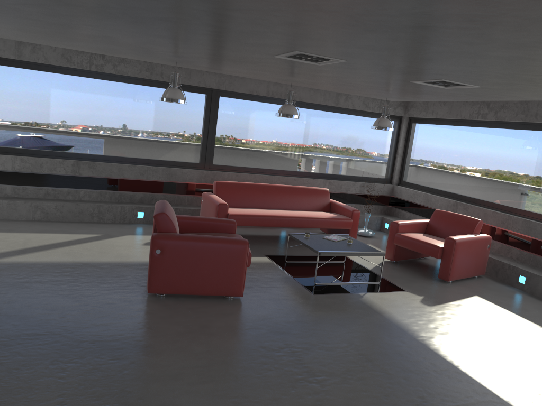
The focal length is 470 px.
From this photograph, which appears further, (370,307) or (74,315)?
(370,307)

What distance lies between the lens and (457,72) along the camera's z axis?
4545 millimetres

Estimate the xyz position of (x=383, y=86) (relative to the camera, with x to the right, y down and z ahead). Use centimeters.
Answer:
(156, -162, 651)

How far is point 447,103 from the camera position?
8943mm

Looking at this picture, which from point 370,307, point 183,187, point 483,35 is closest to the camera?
point 483,35

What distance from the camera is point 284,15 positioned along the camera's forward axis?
310 centimetres

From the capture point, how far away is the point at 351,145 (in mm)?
9905

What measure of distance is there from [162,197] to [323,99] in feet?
12.0

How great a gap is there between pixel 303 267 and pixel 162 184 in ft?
10.6

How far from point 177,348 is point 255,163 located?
565 centimetres

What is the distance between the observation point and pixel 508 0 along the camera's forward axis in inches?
89.0

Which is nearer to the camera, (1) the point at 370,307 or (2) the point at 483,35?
(2) the point at 483,35

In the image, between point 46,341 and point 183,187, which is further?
point 183,187

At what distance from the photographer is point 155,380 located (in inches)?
134

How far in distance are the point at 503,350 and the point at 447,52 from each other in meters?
2.98

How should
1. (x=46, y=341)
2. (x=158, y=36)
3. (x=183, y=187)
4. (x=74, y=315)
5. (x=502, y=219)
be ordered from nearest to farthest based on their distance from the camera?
(x=46, y=341) < (x=74, y=315) < (x=158, y=36) < (x=502, y=219) < (x=183, y=187)

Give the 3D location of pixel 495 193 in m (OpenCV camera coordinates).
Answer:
(3.85, -0.16, 8.06)

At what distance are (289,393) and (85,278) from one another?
290 centimetres

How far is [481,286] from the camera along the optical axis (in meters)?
6.81

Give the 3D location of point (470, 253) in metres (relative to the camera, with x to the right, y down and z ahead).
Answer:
(2.92, 0.74, 6.87)

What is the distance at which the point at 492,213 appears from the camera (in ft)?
25.8

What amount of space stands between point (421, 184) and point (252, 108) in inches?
152

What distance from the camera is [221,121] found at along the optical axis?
345 inches
